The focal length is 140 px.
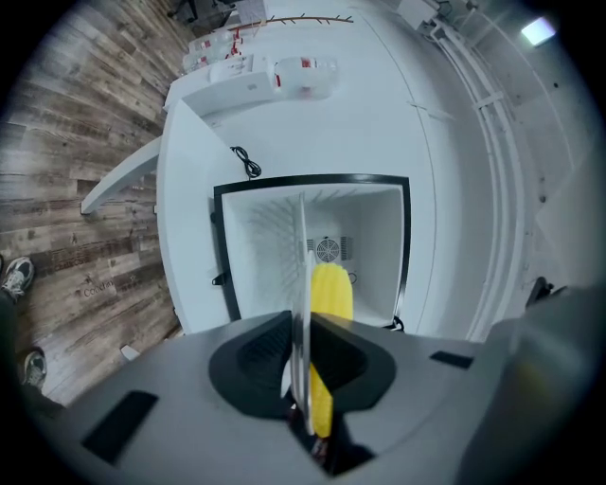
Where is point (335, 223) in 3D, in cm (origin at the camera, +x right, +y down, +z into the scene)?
(12.1, -7.2, 50.8)

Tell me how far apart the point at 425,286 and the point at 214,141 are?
1738 millimetres

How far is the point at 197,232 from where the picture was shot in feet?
0.86

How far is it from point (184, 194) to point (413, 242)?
1.37 metres

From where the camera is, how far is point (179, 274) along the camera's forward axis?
204mm

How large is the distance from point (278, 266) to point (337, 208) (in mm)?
305

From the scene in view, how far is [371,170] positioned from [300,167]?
1.674 ft

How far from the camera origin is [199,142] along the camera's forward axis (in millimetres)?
244

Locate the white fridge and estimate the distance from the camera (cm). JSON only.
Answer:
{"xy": [380, 237], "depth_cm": 39.1}

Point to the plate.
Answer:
[304, 275]

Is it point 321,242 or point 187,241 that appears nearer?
point 187,241

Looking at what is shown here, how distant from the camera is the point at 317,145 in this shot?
87.3 centimetres

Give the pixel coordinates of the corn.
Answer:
[331, 296]

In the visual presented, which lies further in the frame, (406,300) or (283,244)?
(406,300)

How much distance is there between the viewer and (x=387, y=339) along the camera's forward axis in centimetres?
5.7

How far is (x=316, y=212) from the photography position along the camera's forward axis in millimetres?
503

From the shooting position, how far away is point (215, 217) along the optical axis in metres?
0.29

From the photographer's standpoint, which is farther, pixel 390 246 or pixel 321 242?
pixel 321 242

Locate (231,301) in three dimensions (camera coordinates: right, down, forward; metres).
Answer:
(-0.181, 0.150, 0.328)

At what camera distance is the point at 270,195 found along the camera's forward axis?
32.1 cm
